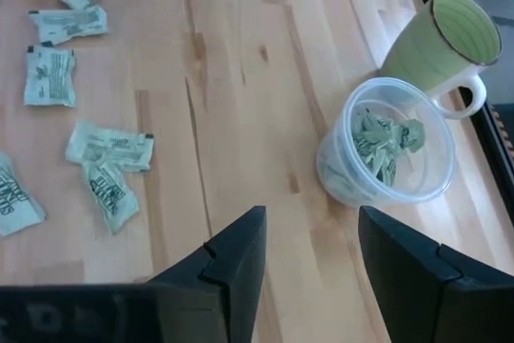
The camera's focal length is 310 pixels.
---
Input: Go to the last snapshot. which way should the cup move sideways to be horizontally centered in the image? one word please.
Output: Left
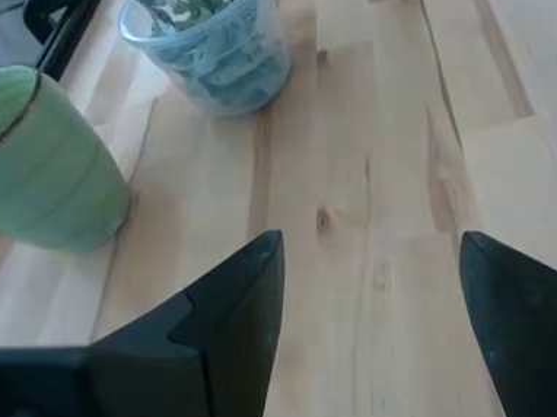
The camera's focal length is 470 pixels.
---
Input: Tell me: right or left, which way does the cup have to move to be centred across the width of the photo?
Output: Right
